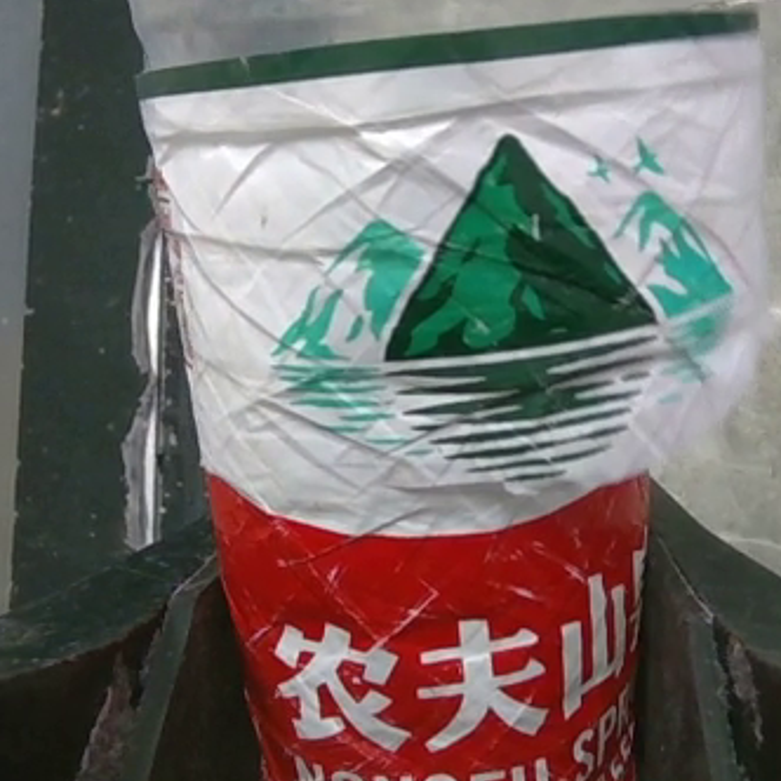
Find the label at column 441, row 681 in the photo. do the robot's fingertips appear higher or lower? higher
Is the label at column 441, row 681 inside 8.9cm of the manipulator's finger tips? yes
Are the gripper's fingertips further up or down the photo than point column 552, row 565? up
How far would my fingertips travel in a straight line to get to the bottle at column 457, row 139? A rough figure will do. 0.09m
